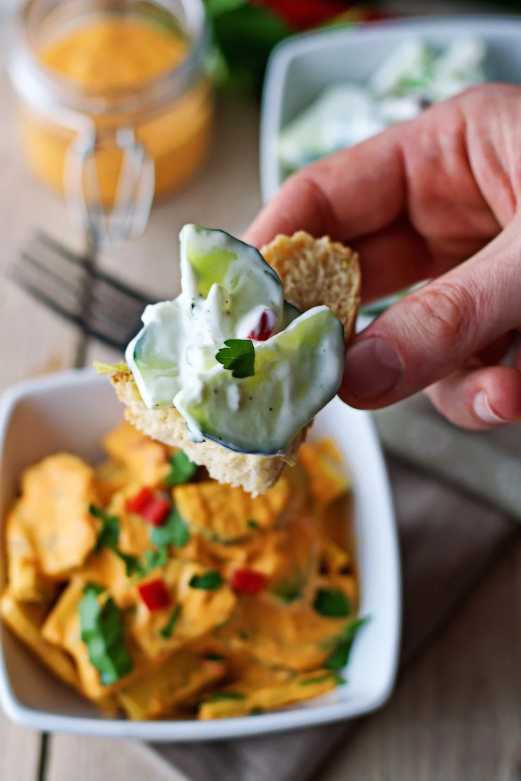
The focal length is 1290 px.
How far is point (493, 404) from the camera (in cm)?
33.8
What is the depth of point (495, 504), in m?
0.41
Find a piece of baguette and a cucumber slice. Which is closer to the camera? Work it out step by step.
Piece of baguette: pixel (300, 290), depth ≈ 31.5 cm
Cucumber slice: pixel (270, 387), depth ≈ 27.6 cm
Comparison: 27.6 < 31.5
Answer: cucumber slice
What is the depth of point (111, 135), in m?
0.45
